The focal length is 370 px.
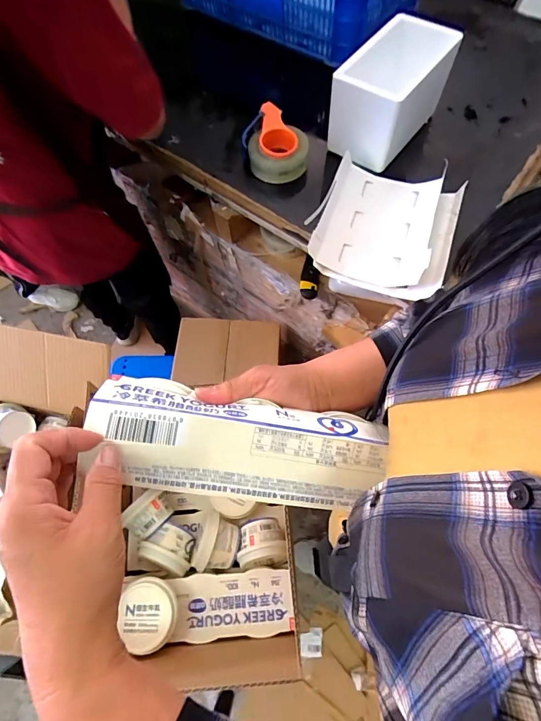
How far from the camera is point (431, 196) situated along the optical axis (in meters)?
0.755

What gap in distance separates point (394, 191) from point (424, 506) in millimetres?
735

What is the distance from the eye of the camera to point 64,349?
61.6 cm

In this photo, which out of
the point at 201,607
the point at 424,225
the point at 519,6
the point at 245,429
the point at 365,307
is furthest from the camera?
the point at 519,6

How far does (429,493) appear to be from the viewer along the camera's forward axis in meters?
0.218

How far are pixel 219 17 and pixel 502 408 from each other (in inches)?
53.12

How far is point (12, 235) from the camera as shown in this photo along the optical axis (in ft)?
2.409

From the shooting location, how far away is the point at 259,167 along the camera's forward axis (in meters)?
0.796

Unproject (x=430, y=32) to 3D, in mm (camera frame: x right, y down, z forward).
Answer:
(309, -635, 721)

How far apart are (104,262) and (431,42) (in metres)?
0.814

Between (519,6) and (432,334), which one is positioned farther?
(519,6)

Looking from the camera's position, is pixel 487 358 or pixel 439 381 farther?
pixel 439 381

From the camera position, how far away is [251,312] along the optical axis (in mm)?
1141

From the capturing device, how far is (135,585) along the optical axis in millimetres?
519

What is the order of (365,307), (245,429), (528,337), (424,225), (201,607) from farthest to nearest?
(365,307) > (424,225) > (201,607) > (245,429) > (528,337)

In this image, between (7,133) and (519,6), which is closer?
(7,133)

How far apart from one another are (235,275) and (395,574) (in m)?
0.906

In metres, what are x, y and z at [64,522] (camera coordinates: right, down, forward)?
(-0.124, 0.097, 0.225)

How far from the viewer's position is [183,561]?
22.43 inches

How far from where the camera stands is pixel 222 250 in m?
0.957

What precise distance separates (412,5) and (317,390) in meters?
1.239

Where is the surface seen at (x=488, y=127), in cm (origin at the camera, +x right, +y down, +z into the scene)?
(49.7, -53.1, 85.2)

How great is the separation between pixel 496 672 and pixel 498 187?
2.864 ft
